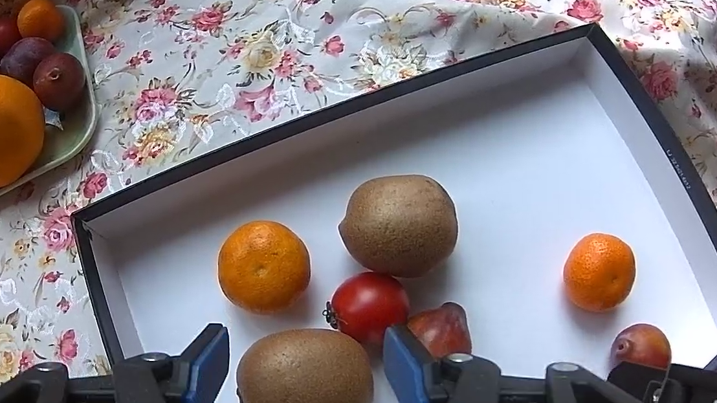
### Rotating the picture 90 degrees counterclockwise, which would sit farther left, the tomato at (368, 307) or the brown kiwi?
the tomato

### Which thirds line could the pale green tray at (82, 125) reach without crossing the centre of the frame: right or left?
left

